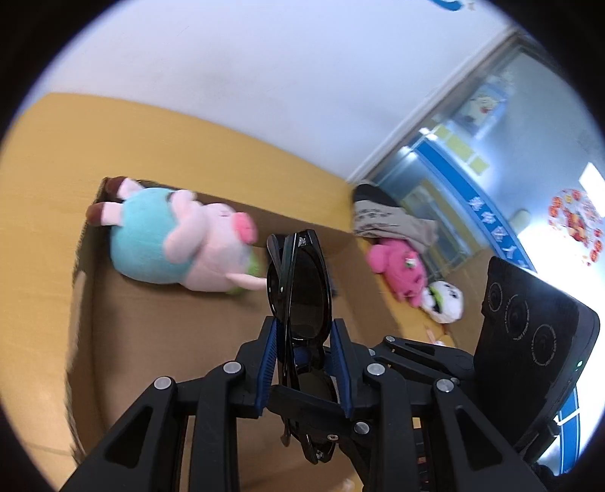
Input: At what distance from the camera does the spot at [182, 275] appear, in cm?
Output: 21.0 cm.
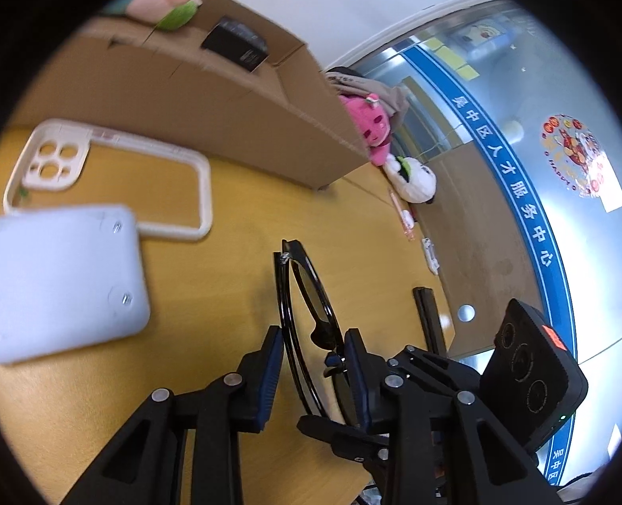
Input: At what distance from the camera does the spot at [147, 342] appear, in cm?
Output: 10.0 cm.
